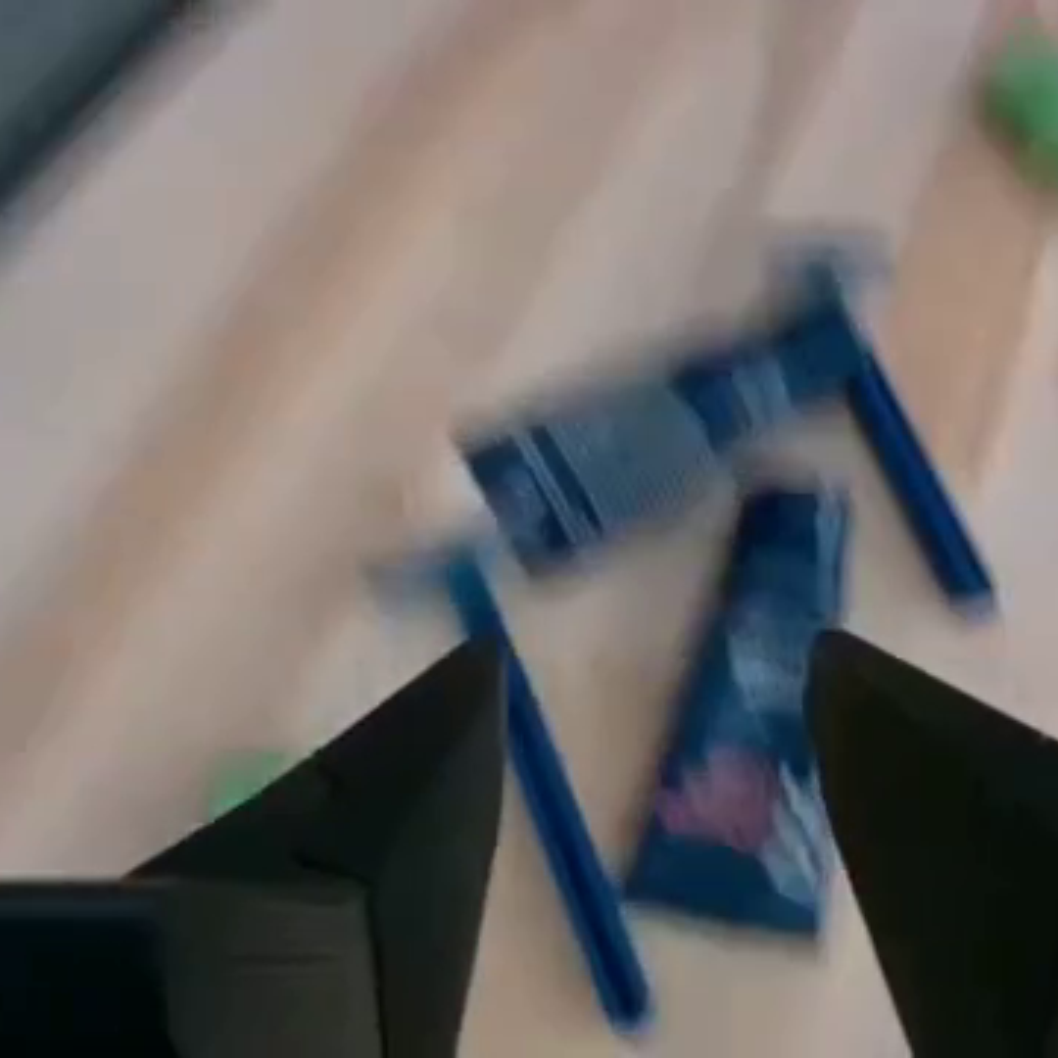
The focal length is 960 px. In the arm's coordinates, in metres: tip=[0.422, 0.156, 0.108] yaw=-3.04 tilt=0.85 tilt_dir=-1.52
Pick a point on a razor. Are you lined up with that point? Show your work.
Razor: pixel (548, 839)
Spot straight below the gripper: (608, 851)
Offset right in the image ≈ -0.013 m
Offset up in the image ≈ 0.002 m
Image right, in the arm's axes = (cos(yaw), sin(yaw)) = (cos(-3.04), sin(-3.04)) = (-0.995, -0.101)
Image up, in the arm's axes = (-sin(yaw), cos(yaw)) = (0.101, -0.995)
Move = offset right × image right + offset up × image up = -0.013 × (-0.995, -0.101) + 0.002 × (0.101, -0.995) = (0.013, -0.001) m
New position = tip + move = (0.422, 0.156) + (0.013, -0.001) = (0.435, 0.155) m
Length of the move = √(0.013² + (-0.001)²) = 0.013 m
Lined up (within 0.02 m)? 0.013 < 0.02, so yes
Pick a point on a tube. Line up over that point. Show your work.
Tube: pixel (730, 739)
Spot straight below the gripper: (608, 851)
Offset right in the image ≈ 0.027 m
Offset up in the image ≈ 0.023 m
Image right, in the arm's axes = (cos(yaw), sin(yaw)) = (cos(-3.04), sin(-3.04)) = (-0.995, -0.101)
Image up, in the arm's axes = (-sin(yaw), cos(yaw)) = (0.101, -0.995)
Move = offset right × image right + offset up × image up = 0.027 × (-0.995, -0.101) + 0.023 × (0.101, -0.995) = (-0.025, -0.026) m
New position = tip + move = (0.422, 0.156) + (-0.025, -0.026) = (0.397, 0.130) m
Length of the move = √((-0.025)² + (-0.026)²) = 0.036 m
Lined up before the move (within 0.02 m)? 0.036 ≥ 0.02, so no
